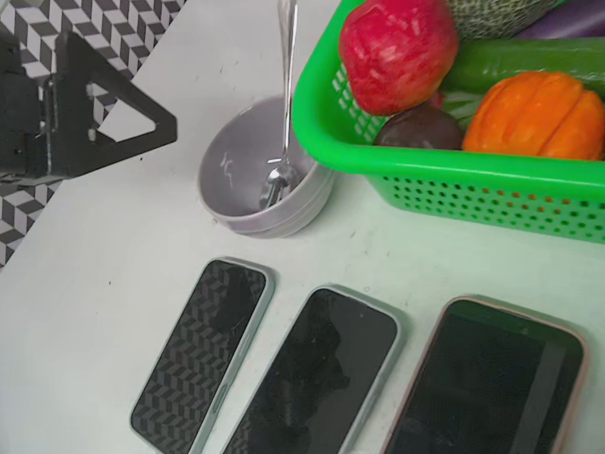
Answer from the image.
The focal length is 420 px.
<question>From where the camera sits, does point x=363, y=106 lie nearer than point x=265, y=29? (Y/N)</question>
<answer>Y</answer>
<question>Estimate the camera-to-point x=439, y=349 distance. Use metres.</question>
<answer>0.260</answer>
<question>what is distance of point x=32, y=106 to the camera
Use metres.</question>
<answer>0.195</answer>
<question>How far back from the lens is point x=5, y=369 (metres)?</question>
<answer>0.396</answer>
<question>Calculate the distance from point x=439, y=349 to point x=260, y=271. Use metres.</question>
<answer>0.134</answer>
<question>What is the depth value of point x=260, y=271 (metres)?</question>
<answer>0.328</answer>
